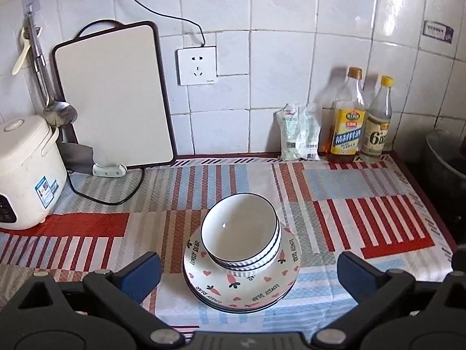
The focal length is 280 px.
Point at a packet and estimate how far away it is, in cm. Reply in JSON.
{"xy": [298, 136], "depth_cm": 70.8}
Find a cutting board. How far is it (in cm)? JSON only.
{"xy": [112, 96], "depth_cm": 59.5}
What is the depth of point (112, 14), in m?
0.490
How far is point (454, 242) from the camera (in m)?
0.522
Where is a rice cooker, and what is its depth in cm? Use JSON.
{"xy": [16, 178], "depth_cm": 45.9}
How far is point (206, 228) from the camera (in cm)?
43.1
